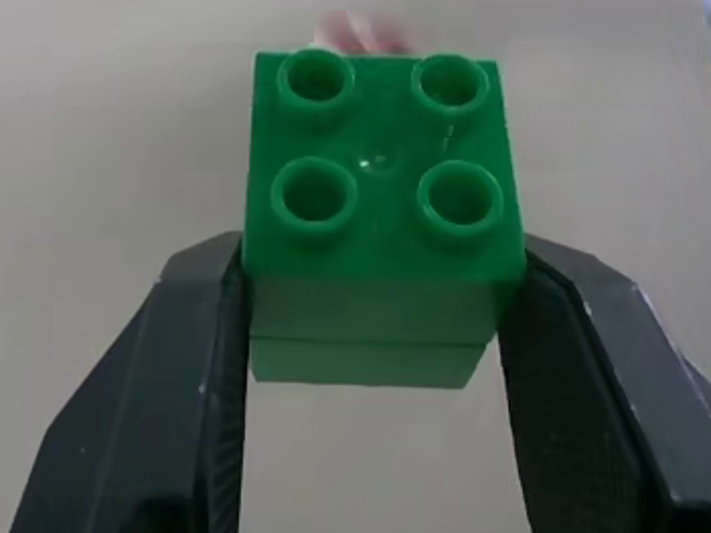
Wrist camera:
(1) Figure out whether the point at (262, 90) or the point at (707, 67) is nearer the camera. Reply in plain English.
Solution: The point at (262, 90) is closer to the camera.
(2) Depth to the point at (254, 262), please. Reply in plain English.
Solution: 8.9 cm from the camera.
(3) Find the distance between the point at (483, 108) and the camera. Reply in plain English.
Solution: Depth: 9.8 cm.
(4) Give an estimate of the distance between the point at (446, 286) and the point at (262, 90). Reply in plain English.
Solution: Just about 3.5 cm.
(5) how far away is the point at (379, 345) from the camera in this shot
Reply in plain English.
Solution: It's roughly 10.5 cm from the lens.
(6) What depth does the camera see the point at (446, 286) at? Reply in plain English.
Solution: That's 9.0 cm.
